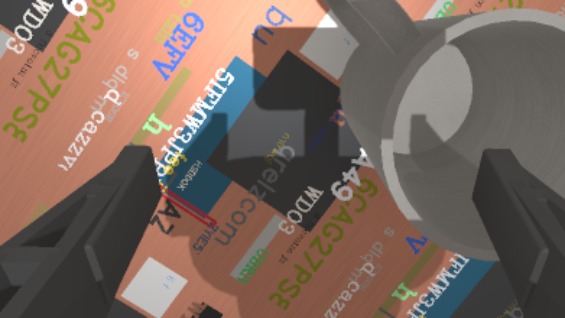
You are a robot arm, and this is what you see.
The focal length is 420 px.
Prompt: What about the mug, within 200 mm of the jaw tips?
Response: Yes

Prompt: How far do the arm's fingertips sit from point (507, 62) in mm?
Response: 95

Prompt: How far off is point (370, 78) from the hand's fingertips in mm?
Response: 42

